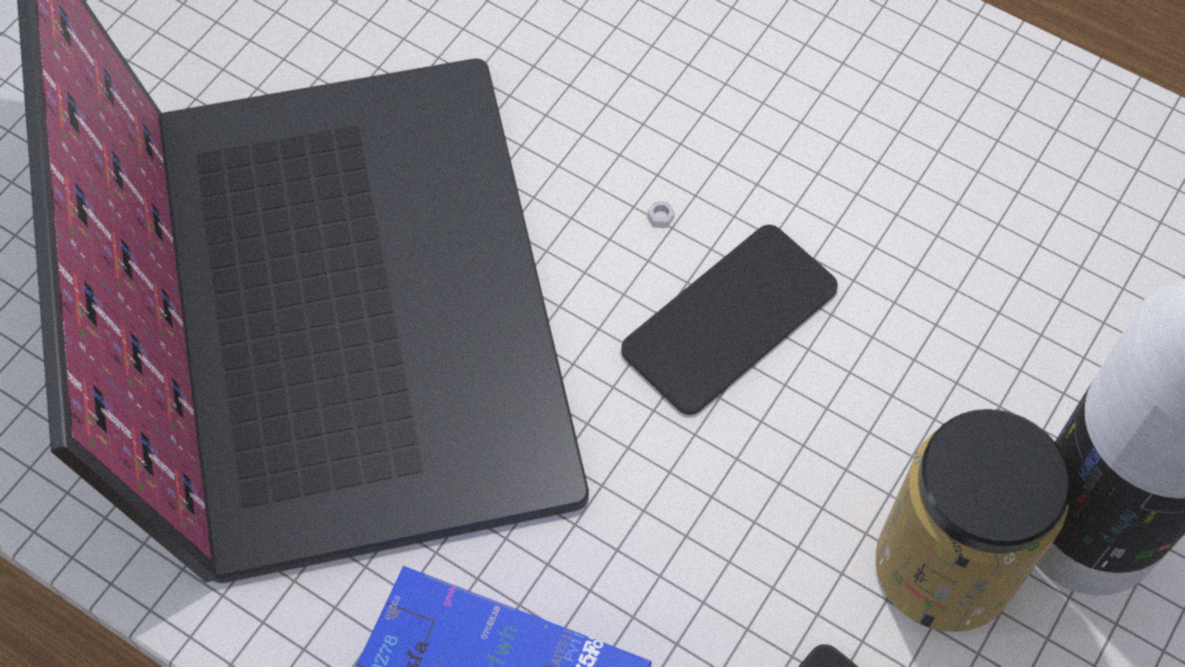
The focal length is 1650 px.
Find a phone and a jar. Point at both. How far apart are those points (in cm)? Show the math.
Phone: pixel (729, 319), depth ≈ 106.9 cm
Jar: pixel (972, 519), depth ≈ 86.2 cm
Gap across the image ≈ 15.3 cm
Depth gap = 106.9 - 86.2 = 20.7 cm
Straight-line distance = sqrt(gap across the image^2 + depth gap^2) = sqrt(15.3^2 + 20.7^2) = 25.7 cm
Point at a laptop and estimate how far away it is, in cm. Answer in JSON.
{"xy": [289, 309], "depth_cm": 106.6}
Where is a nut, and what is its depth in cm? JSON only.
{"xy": [664, 208], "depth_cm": 111.3}
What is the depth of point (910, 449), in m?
1.036
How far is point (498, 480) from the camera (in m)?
1.012
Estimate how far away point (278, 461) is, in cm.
101.6
